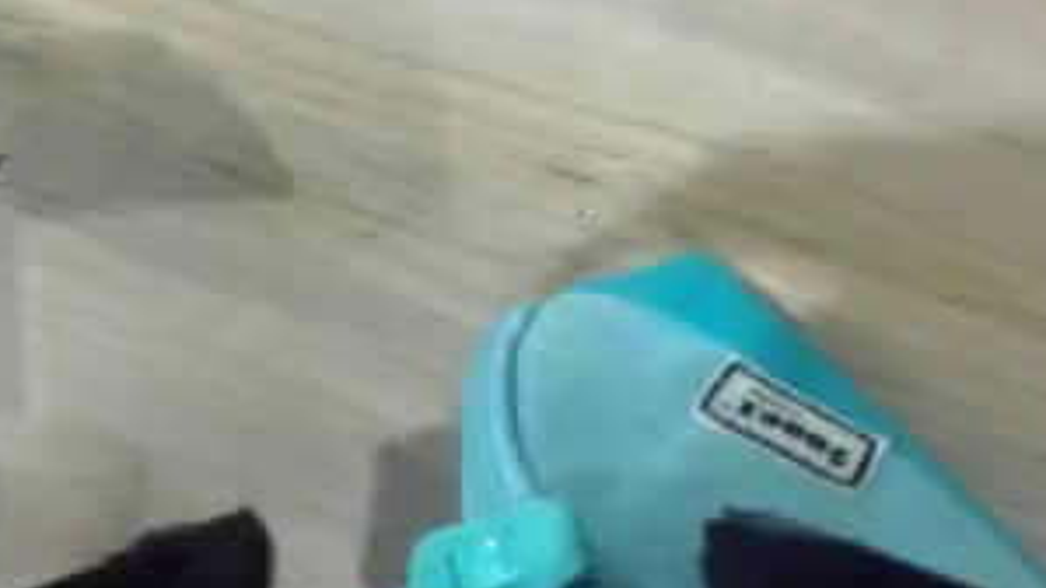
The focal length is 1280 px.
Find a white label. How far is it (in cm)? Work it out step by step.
Position in the image: (753, 407)
Edges: (711, 384), (874, 466)
Apparent size = √((874 - 711)² + (466 - 384)²) = 182 px
True size ≈ 3.4 cm
Distance from the camera = focal length × true size / apparent size = 1280 × 3.4 / 182 = 23.9 cm
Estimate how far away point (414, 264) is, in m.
0.302
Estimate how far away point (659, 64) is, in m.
0.284
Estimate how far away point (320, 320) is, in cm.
30.8
